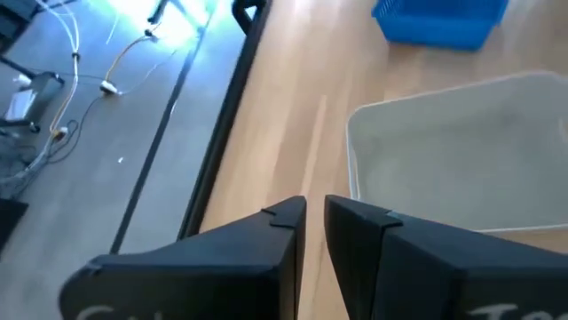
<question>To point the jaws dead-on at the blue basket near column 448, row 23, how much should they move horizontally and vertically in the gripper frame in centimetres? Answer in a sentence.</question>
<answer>Pointing the fingers straight at the blue basket near column 448, row 23 calls for a shift of 19 cm to the right and 10 cm up.</answer>
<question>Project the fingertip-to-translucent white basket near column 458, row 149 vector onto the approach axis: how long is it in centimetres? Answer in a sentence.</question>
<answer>Depth-wise, along the approach, the translucent white basket near column 458, row 149 lies in front of the fingers by 23 cm.</answer>
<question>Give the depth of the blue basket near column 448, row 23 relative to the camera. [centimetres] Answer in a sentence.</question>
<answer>The blue basket near column 448, row 23 has a depth from the camera of 36 cm.</answer>
